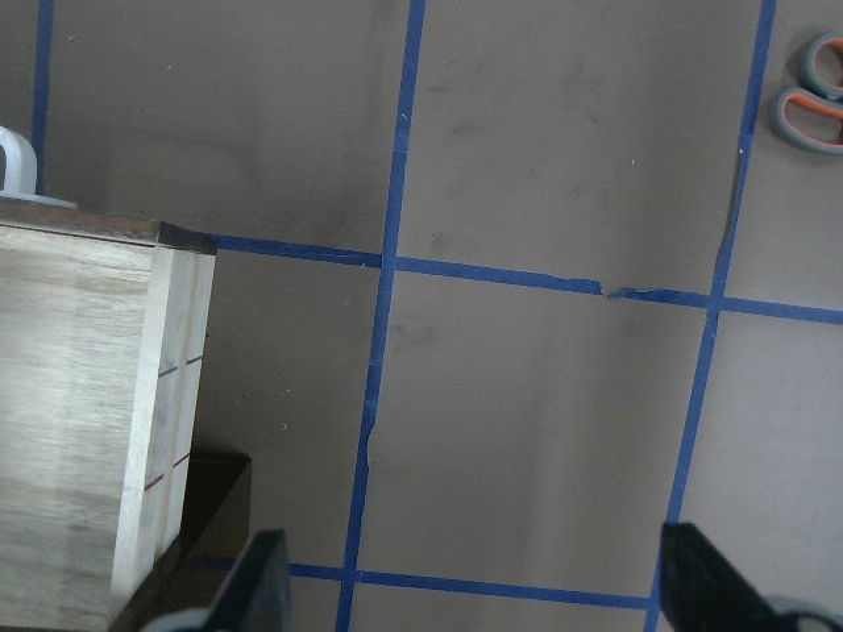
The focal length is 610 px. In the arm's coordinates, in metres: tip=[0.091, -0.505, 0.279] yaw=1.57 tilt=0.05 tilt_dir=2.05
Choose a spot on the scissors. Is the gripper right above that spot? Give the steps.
Scissors: pixel (823, 95)
Going straight down, the gripper lands at: (428, 366)
Offset right in the picture ≈ 0.276 m
Offset up in the picture ≈ 0.182 m
Picture right, in the arm's axes = (cos(yaw), sin(yaw)) = (cos(1.57), sin(1.57)) = (0.001, 1.000)
Picture up, in the arm's axes = (-sin(yaw), cos(yaw)) = (-1.000, 0.001)
Move = offset right · picture right + offset up · picture up = 0.276 · (0.001, 1.000) + 0.182 · (-1.000, 0.001) = (-0.182, 0.276) m
New position = tip + move = (0.091, -0.505) + (-0.182, 0.276) = (-0.091, -0.229) m
Length of the move = √((-0.182)² + 0.276²) = 0.331 m
Lined up (within 0.02 m)? 0.331 ≥ 0.02, so no
